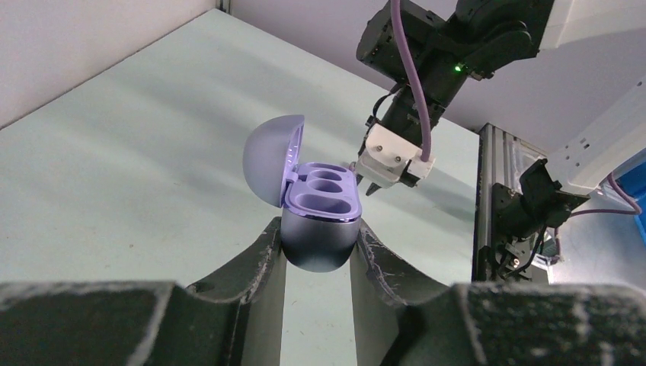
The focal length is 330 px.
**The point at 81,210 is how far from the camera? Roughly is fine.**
0.41 m.

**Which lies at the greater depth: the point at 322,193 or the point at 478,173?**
The point at 478,173.

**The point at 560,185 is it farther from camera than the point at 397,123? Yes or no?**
Yes.

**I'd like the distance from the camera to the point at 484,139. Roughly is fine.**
0.78 m.

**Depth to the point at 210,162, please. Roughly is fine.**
0.51 m.

